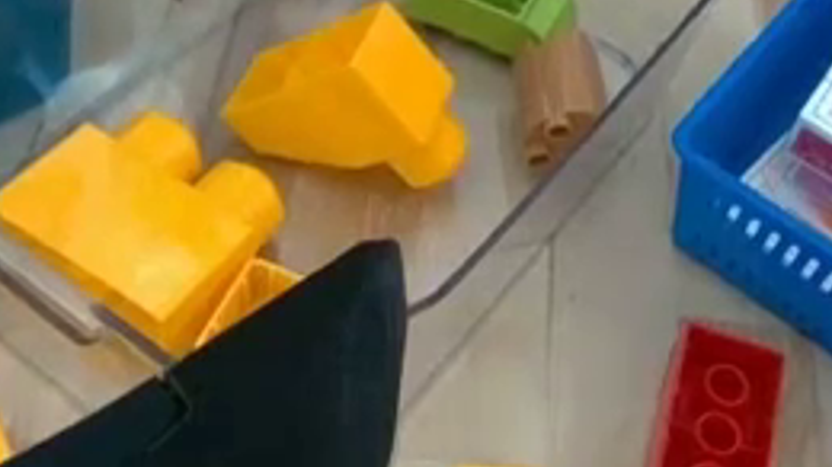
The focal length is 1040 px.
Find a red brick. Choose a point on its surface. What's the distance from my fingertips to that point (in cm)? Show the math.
Where the fingertips would meet: at (643, 297), depth ≈ 11.0 cm
Red brick: at (708, 443), depth ≈ 30.5 cm
Ahead = object depth - fingertip depth = 30.5 - 11.0 = 19.5 cm
Right of the fingertips ≈ 3.7 cm
Down from the fingertips ≈ 7.7 cm
Straight-line distance = sqrt(ahead^2 + right^2 + down^2) = sqrt(19.5^2 + 3.7^2 + 7.7^2) = 21.3 cm
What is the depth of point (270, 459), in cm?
6.7
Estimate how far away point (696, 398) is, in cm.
30.9
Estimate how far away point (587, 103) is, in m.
0.354
